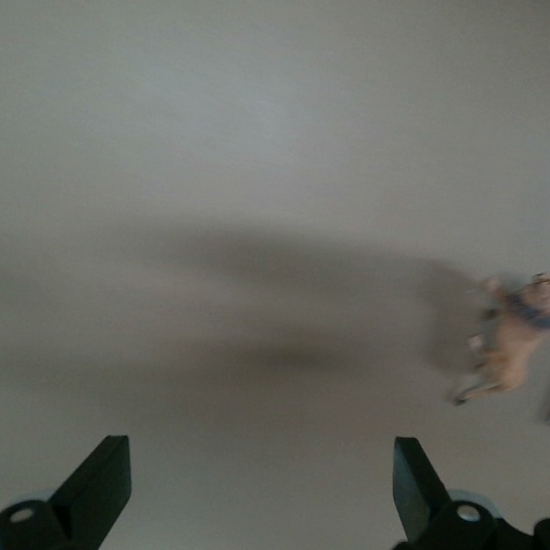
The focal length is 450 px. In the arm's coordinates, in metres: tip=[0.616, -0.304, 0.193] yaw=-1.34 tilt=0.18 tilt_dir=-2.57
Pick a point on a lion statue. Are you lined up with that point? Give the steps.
Lion statue: at (518, 336)
Going straight down, the gripper lands at: (262, 292)
Gap right in the image ≈ 0.194 m
Gap up in the image ≈ -0.032 m
Image right, in the arm's axes = (cos(yaw), sin(yaw)) = (cos(-1.34), sin(-1.34)) = (0.229, -0.973)
Image up, in the arm's axes = (-sin(yaw), cos(yaw)) = (0.973, 0.229)
Move = gap right * image right + gap up * image up = 0.194 * (0.229, -0.973) + (-0.032) * (0.973, 0.229) = (0.013, -0.196) m
Target = tip + move = (0.616, -0.304) + (0.013, -0.196) = (0.629, -0.500) m
Distance to move = sqrt(0.013^2 + (-0.196)^2) = 0.196 m
Lined up (within 0.02 m)? 0.196 >= 0.02, so no
